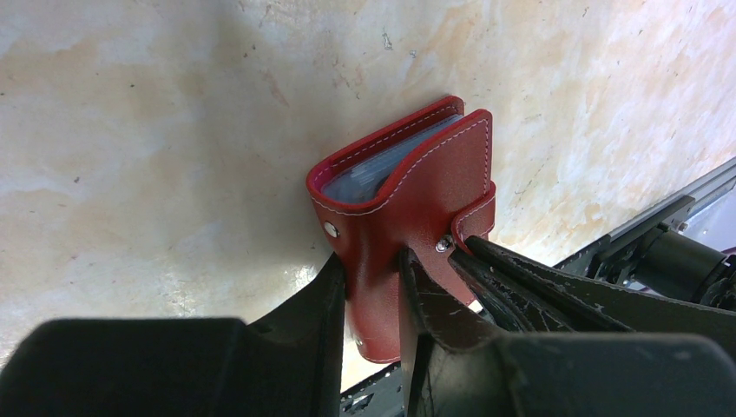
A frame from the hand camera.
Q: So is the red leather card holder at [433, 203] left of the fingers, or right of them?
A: Right!
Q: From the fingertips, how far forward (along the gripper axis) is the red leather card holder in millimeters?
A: 8 mm more.
